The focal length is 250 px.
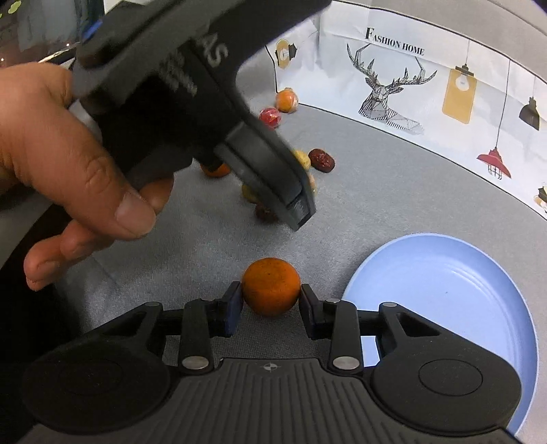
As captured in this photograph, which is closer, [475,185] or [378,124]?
[475,185]

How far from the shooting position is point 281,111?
0.390 m

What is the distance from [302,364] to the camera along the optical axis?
58mm

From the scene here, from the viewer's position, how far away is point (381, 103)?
1.351 feet

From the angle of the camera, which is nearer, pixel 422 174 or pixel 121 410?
pixel 121 410

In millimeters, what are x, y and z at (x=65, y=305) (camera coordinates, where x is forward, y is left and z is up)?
(161, 179, -67)

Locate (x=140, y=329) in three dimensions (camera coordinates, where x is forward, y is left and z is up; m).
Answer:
(0.070, 0.042, -0.032)

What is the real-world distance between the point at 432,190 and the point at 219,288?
0.273 m

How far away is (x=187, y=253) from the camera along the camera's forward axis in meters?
0.206

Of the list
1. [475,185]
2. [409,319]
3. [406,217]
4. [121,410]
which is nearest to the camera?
[121,410]

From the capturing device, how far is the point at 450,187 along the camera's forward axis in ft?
0.920

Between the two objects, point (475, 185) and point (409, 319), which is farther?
point (475, 185)

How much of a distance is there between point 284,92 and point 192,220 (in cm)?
27.2

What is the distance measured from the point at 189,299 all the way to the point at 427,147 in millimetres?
400

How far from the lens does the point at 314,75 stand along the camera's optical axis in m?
0.472

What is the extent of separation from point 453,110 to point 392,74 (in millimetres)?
141

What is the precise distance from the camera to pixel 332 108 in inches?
16.18

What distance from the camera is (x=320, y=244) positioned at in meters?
0.216

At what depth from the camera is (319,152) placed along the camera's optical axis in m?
0.283

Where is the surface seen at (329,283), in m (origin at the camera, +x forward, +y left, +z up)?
(0.191, -0.045, -0.043)

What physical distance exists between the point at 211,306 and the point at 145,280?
0.115 metres

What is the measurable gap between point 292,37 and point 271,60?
0.309 feet

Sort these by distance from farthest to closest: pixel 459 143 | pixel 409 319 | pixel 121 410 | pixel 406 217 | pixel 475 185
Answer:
pixel 459 143 > pixel 475 185 > pixel 406 217 > pixel 409 319 > pixel 121 410
